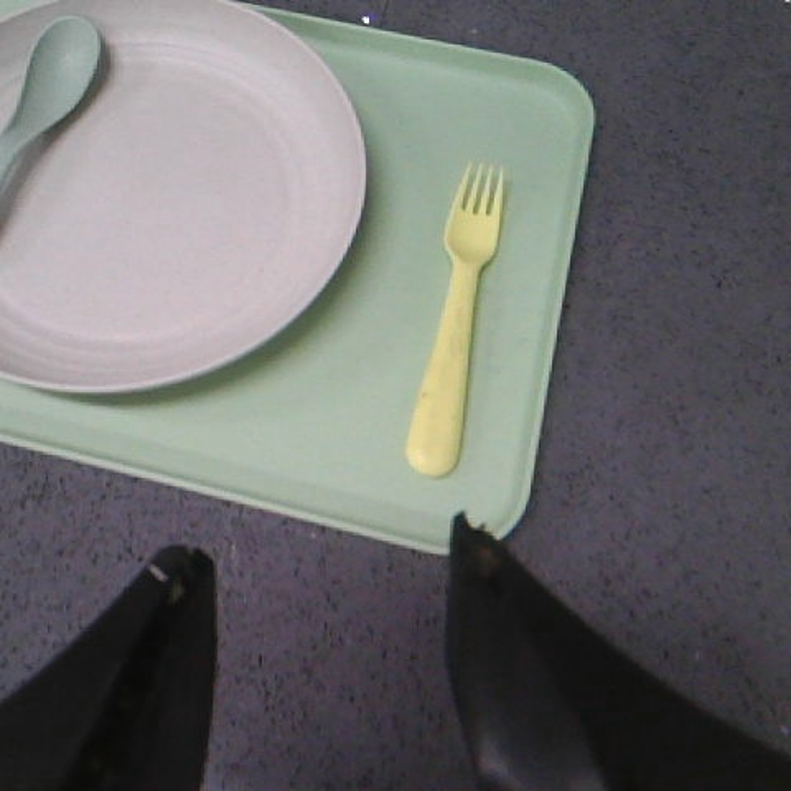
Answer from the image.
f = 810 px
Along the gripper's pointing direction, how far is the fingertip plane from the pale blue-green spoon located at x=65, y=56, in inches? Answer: 13.7
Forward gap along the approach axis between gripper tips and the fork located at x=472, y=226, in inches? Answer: 11.5
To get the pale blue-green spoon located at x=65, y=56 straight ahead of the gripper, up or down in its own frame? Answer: up
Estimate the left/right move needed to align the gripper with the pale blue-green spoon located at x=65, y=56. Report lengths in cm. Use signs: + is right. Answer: -13.1
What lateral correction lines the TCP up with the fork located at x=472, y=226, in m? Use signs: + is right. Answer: 0.072
